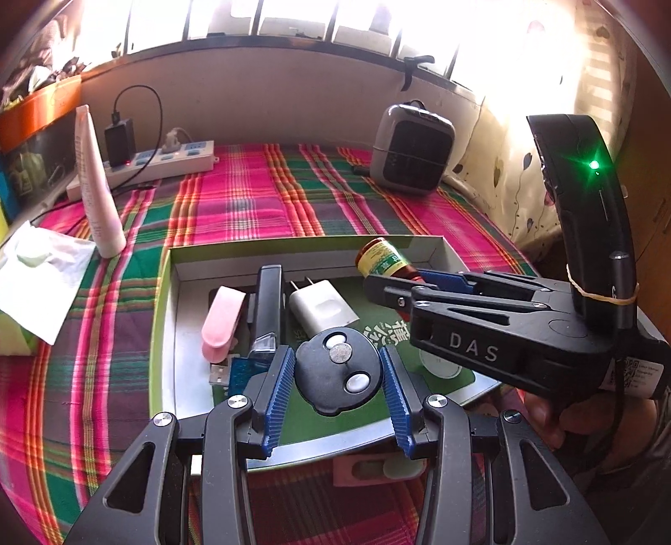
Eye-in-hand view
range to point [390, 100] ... 430mm
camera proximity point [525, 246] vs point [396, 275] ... point [396, 275]
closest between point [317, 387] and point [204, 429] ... point [204, 429]
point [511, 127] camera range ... 406mm
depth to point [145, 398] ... 118mm
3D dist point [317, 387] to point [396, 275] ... 88mm
